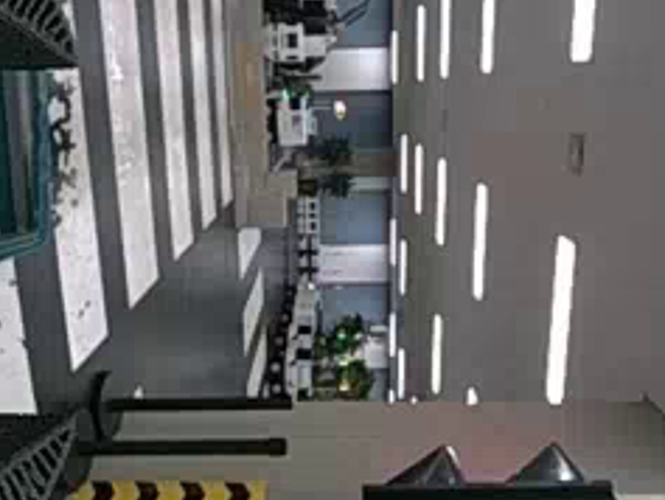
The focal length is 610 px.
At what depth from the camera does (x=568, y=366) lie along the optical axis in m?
4.182

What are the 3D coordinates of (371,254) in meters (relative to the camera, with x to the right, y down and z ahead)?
(0.804, 0.085, 12.817)

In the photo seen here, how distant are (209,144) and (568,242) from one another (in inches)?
115.08

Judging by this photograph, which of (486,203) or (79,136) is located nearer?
(79,136)

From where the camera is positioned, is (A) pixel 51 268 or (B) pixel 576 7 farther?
(B) pixel 576 7

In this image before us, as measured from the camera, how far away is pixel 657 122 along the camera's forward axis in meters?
3.015

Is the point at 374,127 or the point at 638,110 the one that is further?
the point at 374,127

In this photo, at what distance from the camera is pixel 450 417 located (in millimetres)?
3046

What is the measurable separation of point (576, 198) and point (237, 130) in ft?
12.280

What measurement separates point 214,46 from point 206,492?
13.622ft

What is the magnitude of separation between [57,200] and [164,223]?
1451mm

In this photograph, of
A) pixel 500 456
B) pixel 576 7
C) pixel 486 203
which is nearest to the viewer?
pixel 500 456

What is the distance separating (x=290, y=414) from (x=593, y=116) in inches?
99.01

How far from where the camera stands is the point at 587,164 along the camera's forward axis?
151.17 inches

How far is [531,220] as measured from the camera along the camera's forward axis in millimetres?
4922

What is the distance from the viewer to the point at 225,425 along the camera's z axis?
298.6cm

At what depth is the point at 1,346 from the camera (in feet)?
6.338

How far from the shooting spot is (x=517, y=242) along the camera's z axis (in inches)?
206.85

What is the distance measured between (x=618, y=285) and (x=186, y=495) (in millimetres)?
2535

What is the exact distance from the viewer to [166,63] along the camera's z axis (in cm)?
390.0

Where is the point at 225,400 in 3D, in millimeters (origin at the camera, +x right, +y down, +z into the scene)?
(-491, 689, 2782)

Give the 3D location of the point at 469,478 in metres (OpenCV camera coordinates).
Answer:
(0.565, 0.947, 2.552)

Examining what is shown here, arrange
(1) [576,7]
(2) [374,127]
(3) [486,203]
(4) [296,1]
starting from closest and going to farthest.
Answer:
(1) [576,7]
(3) [486,203]
(4) [296,1]
(2) [374,127]
